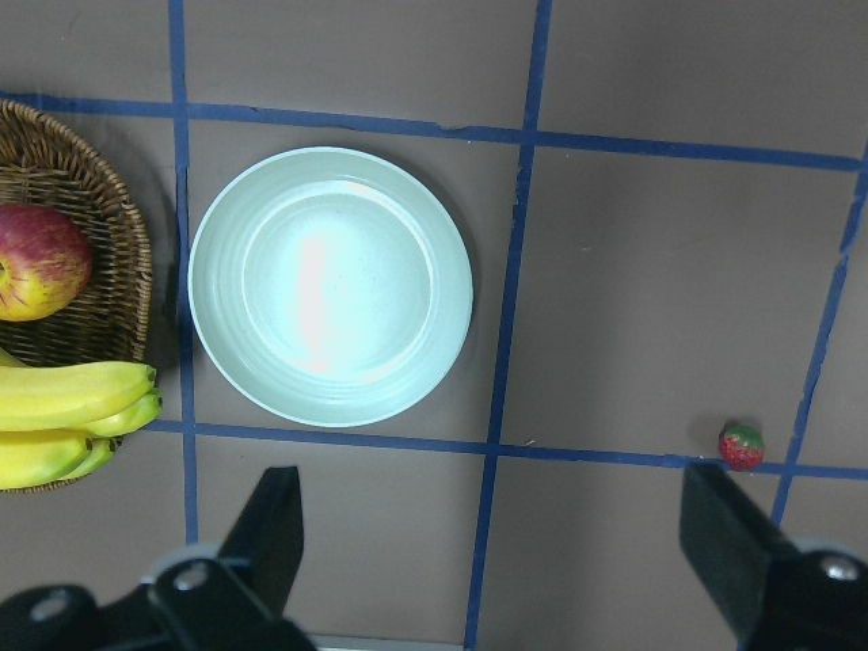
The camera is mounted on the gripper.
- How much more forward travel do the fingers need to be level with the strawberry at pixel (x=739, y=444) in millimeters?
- 303 millimeters
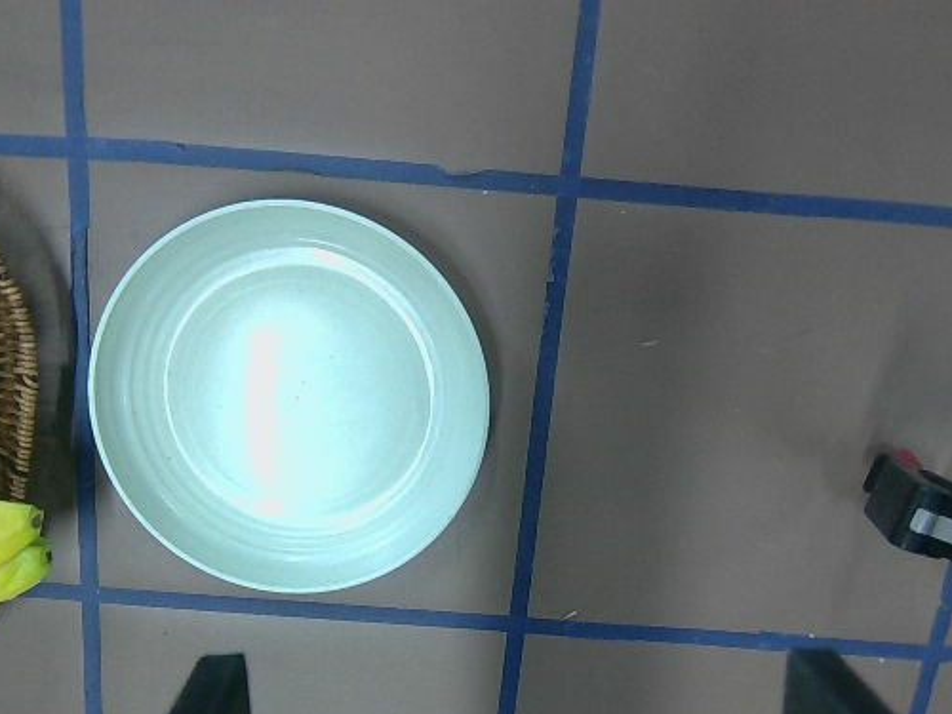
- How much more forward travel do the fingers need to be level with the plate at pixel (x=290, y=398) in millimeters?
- 302 millimeters
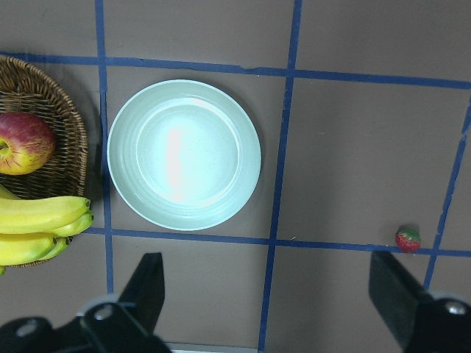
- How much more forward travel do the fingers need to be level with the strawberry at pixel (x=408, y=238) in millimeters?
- 300 millimeters
